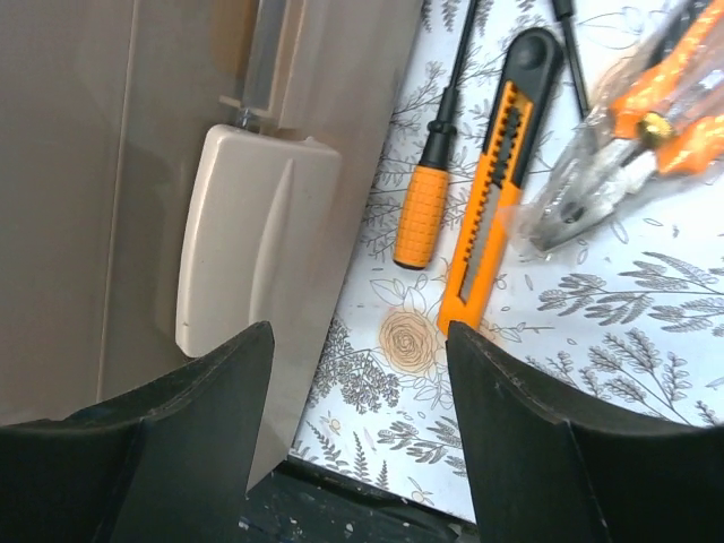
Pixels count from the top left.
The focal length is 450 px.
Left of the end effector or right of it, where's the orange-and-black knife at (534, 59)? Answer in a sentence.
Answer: Relative to the end effector, the orange-and-black knife at (534, 59) falls on the right.
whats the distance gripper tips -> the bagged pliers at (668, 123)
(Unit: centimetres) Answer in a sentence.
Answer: The bagged pliers at (668, 123) is located 13.9cm from the end effector's fingertips.
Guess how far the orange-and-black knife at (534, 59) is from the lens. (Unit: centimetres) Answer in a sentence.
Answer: From where the picture was taken, the orange-and-black knife at (534, 59) is about 19.8cm away.
